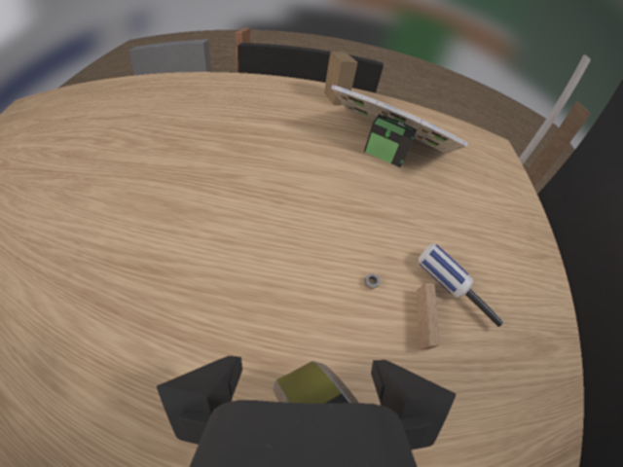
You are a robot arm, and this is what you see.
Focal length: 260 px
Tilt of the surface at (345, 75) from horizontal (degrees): 89
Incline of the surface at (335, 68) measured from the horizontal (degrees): 89
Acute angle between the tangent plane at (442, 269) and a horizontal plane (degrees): 52
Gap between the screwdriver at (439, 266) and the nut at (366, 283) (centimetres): 5
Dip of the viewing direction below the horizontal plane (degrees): 56
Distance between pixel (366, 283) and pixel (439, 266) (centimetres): 7
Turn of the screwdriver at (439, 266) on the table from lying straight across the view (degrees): 47
